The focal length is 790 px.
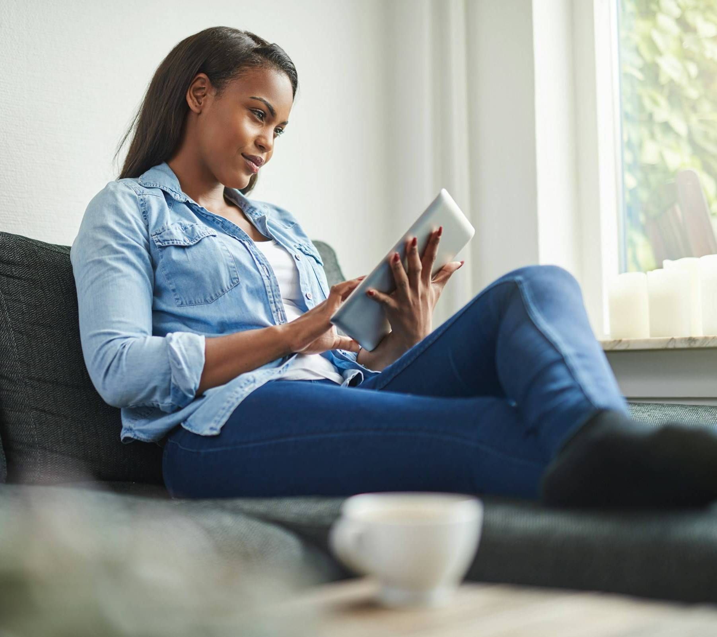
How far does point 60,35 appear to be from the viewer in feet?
5.39

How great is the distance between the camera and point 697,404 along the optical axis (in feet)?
5.41

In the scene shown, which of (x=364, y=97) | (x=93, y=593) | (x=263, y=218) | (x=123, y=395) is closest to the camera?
(x=93, y=593)

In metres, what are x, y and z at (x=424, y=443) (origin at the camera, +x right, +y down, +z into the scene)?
(0.08, 0.15, 0.92)

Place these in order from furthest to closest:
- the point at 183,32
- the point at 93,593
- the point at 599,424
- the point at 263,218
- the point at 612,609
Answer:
1. the point at 183,32
2. the point at 263,218
3. the point at 599,424
4. the point at 612,609
5. the point at 93,593

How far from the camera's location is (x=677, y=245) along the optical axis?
6.64 feet

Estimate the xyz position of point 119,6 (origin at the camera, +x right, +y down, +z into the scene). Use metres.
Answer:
(-0.54, -0.70, 1.76)

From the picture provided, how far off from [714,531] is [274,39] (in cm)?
178

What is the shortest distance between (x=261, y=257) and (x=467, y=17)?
130 centimetres

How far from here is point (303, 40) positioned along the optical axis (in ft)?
7.13

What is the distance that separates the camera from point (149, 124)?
1.51 meters

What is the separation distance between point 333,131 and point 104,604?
2.13 meters

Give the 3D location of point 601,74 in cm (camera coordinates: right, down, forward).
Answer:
(69, -69, 223)

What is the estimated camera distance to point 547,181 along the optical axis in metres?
2.17

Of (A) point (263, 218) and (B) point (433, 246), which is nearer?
(B) point (433, 246)

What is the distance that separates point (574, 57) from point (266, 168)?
95 centimetres

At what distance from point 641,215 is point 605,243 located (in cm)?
12

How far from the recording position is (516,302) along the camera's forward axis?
964 mm

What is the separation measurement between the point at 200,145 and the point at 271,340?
0.48 meters

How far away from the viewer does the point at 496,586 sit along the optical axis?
0.53 meters

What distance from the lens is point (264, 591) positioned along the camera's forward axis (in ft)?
0.93

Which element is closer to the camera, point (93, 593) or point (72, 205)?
point (93, 593)

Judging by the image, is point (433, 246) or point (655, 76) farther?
point (655, 76)
